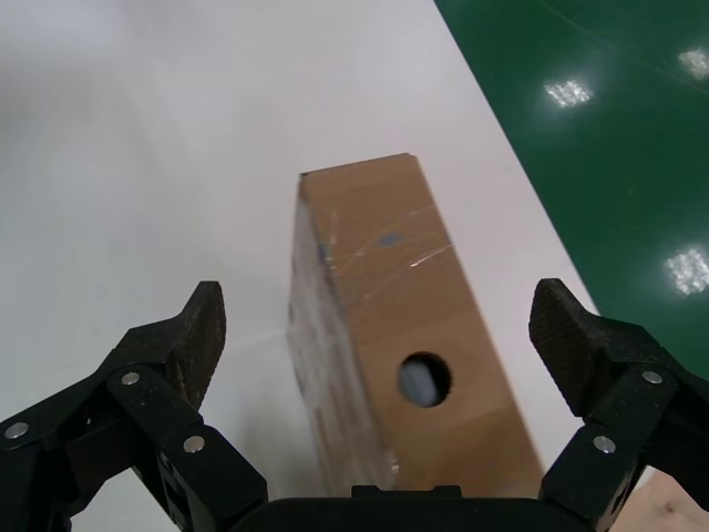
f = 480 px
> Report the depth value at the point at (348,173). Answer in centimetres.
Its depth is about 18.7 centimetres.
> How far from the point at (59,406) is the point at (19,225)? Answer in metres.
Roughly 0.391 metres in a straight line.
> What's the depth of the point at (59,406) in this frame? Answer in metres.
That's 0.093 metres.
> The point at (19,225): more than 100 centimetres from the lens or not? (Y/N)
N.
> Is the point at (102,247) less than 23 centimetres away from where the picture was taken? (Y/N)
N.
